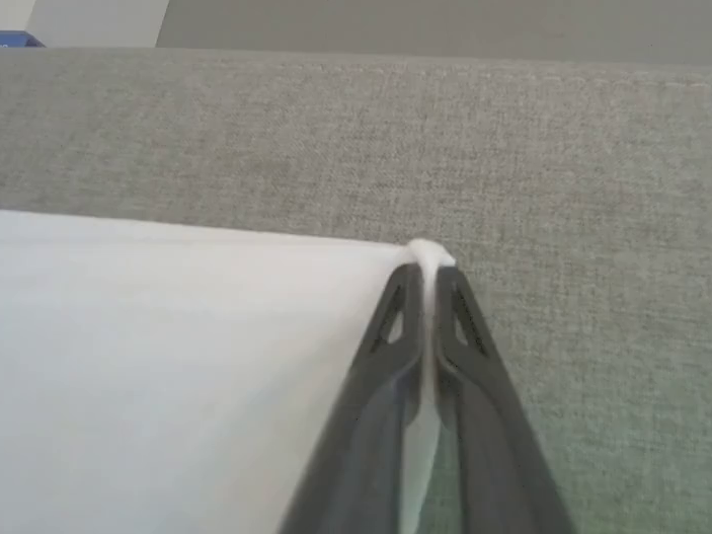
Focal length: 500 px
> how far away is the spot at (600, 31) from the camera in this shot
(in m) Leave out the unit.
0.469
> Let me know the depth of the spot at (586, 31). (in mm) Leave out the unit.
473
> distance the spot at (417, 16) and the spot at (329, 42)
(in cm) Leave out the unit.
10.2
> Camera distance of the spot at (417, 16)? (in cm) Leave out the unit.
52.4
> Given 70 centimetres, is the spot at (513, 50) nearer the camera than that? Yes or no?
yes
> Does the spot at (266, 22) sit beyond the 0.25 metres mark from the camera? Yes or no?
yes
